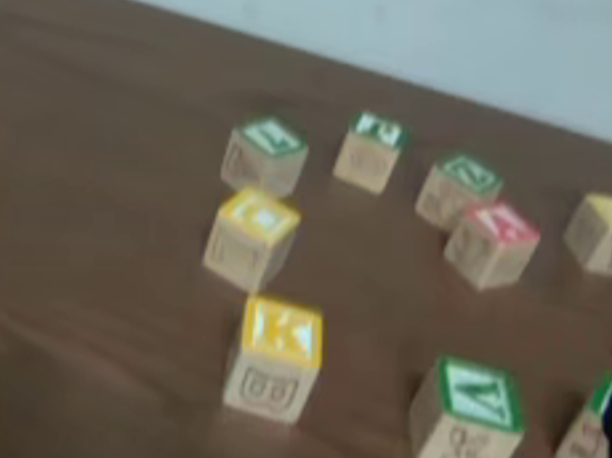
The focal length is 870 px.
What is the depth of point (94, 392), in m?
0.319
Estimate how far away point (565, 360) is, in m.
0.396
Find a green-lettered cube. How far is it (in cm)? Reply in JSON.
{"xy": [464, 182], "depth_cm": 45.5}
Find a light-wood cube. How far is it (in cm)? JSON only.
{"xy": [275, 352], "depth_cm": 31.6}
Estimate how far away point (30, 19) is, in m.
0.569
